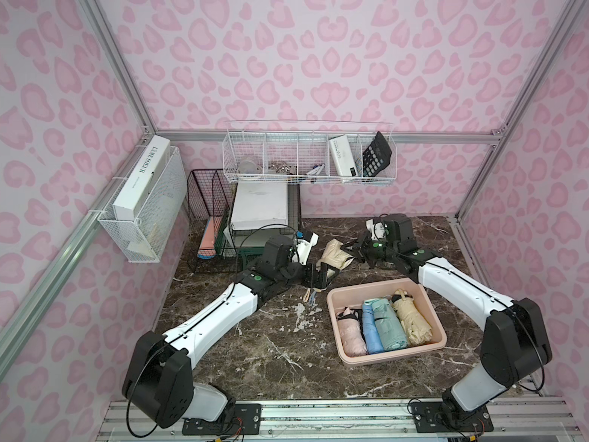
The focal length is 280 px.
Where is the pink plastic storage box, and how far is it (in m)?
(379, 320), 0.823 m
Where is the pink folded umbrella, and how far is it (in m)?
(354, 338), 0.816 m
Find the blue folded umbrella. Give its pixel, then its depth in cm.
(374, 345), 79.3 cm
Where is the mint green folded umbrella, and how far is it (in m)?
(391, 335), 0.768 m
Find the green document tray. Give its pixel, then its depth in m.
(256, 242), 0.633 m
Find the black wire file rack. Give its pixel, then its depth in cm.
(220, 237), 107.8 cm
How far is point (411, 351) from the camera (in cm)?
72.6
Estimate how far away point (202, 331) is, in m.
0.473
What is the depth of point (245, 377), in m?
0.823
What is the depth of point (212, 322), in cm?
49.2
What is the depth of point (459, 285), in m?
0.543
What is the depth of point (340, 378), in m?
0.819
